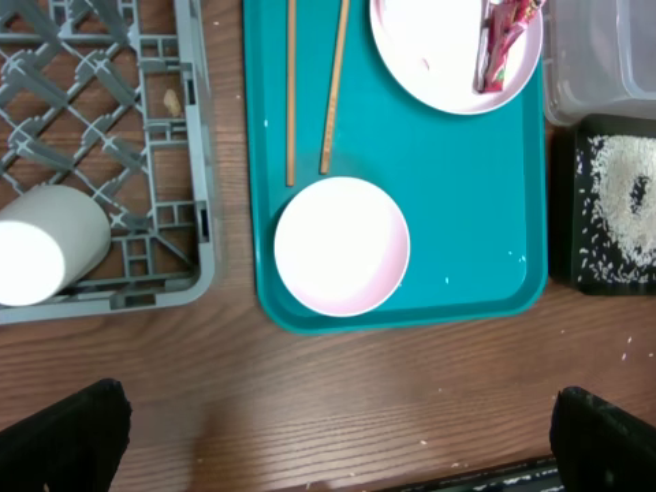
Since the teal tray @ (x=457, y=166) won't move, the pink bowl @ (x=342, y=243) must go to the right in the image to meet it.
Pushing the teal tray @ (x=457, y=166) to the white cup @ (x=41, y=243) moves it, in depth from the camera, closer
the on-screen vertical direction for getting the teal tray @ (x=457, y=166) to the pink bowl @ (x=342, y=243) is down
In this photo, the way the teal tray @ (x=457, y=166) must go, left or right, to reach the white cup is left.
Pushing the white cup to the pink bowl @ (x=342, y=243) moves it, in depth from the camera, farther
